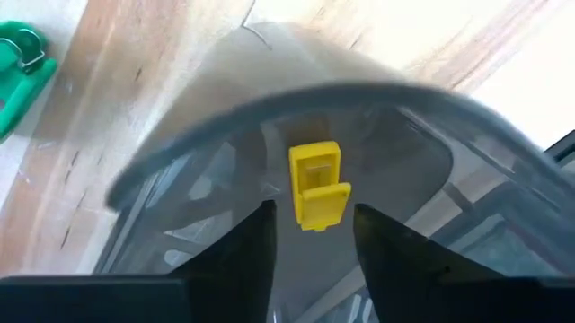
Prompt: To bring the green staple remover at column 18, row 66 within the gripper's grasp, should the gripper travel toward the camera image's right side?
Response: no

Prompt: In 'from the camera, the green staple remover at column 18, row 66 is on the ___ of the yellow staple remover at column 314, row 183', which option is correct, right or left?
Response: left

